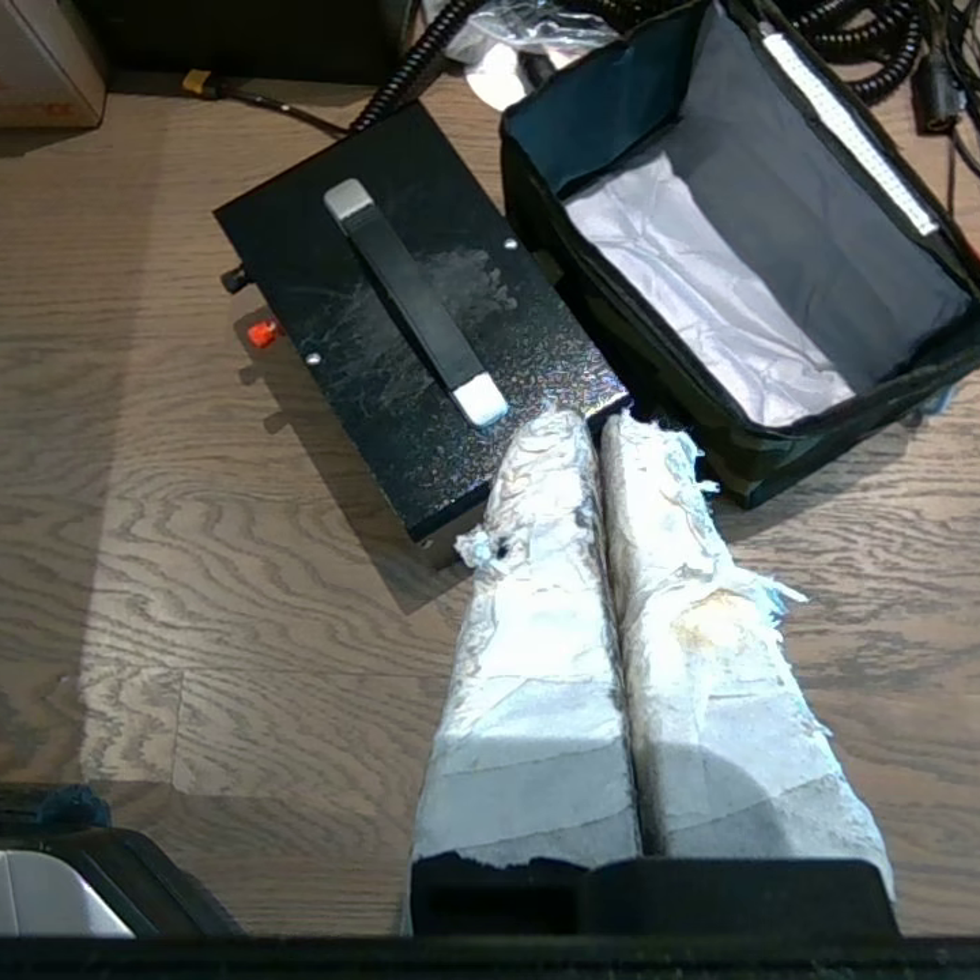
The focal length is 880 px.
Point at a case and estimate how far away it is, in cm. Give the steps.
Pixel: (409, 320)
Opposite edges: (323, 392), (534, 261)
Apparent span = √((534 − 323)² + (392 − 261)²) = 248 px
Real span ≈ 16.0 cm
Distance = focal length × real span / apparent span = 880 × 16.0 / 248 = 56.8 cm
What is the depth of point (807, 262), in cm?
70.1
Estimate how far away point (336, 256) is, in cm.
57.4
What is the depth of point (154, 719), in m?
0.649
